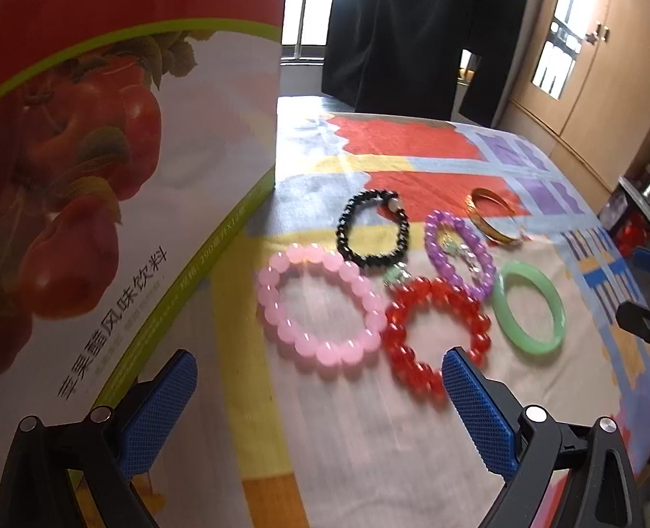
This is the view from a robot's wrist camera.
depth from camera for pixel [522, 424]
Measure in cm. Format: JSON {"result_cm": 6.1}
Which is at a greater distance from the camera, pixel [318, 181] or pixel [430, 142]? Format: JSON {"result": "pixel [430, 142]"}
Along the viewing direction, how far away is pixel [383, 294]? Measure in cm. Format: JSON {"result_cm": 18.0}
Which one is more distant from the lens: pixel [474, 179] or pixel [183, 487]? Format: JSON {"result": "pixel [474, 179]"}
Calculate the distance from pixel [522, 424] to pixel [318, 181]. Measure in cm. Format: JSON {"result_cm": 21.3}
